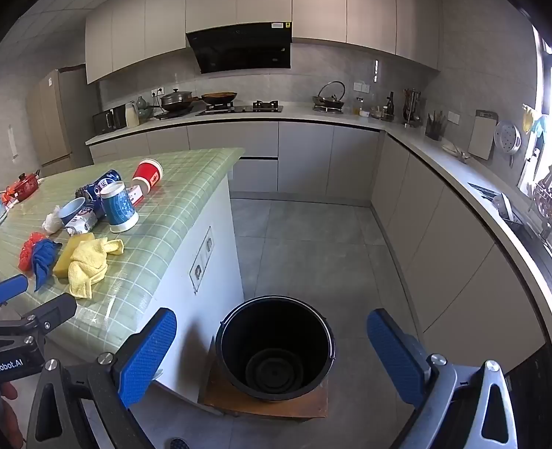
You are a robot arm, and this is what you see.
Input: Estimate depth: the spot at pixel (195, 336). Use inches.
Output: ~20.4 in.
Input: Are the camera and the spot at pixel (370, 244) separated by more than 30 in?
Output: Yes.
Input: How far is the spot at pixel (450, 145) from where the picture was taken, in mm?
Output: ~1205 mm.
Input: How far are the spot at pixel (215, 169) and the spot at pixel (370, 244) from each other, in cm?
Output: ~139.1 cm.
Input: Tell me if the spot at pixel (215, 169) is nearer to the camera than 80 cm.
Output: Yes.
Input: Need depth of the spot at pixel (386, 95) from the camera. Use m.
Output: ~1.808 m.
